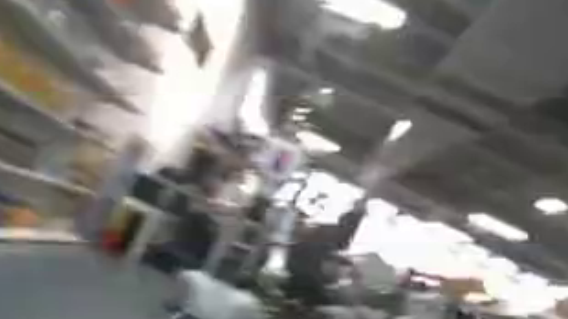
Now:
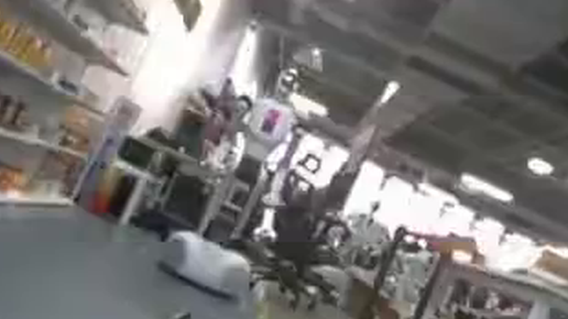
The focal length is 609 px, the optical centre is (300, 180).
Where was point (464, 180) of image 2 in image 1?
[474, 219]
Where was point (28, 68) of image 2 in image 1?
[40, 107]
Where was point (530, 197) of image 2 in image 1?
[540, 237]
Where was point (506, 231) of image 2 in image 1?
[517, 272]
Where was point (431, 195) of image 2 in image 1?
[441, 234]
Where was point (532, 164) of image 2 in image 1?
[542, 203]
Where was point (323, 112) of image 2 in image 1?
[333, 151]
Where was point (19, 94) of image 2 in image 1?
[31, 132]
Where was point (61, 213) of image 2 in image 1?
[68, 251]
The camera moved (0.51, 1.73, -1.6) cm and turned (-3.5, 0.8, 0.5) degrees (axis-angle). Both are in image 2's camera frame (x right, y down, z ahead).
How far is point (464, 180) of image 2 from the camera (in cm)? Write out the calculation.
Match in image 1: (474, 219)
Lens distortion: small
Corrected for the turn = (474, 219) rotated by (3.5, -0.8, -0.5) degrees = (465, 180)
Parallax in x = 465 - 464 = 1 px, too small to triangulate
Estimated depth: about 822.6 cm
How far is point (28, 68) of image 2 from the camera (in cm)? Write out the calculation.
Match in image 1: (40, 107)
Lens distortion: small
Corrected for the turn = (40, 107) rotated by (3.5, -0.8, -0.5) degrees = (27, 71)
Parallax in y = 71 - 68 = 3 px, too small to triangulate
Estimated depth: about 292.5 cm
